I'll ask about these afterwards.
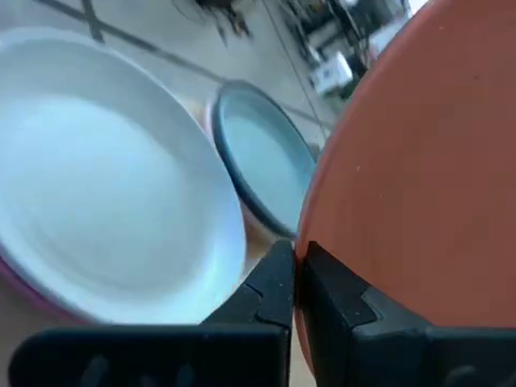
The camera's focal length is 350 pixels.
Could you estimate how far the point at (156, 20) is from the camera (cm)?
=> ~252.7 centimeters
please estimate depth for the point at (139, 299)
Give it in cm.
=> ~19.7 centimeters
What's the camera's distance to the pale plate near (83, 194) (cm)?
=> ~21.0 centimeters
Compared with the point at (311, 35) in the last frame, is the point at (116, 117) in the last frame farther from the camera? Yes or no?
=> no
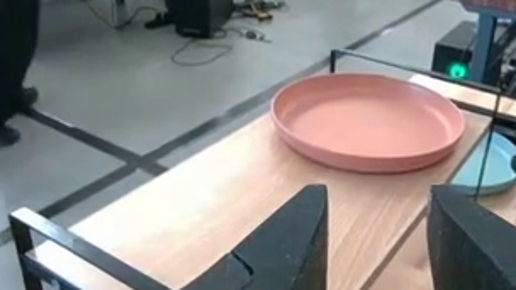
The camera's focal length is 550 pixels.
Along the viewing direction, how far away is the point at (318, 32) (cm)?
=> ~401.3 centimeters
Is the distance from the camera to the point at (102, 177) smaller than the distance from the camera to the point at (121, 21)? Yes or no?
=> yes
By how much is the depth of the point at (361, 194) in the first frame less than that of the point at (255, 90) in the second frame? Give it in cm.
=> 301.2 centimeters
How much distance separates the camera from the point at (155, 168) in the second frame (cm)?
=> ~241.0 centimeters
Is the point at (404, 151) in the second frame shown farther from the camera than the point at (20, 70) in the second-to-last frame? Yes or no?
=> yes
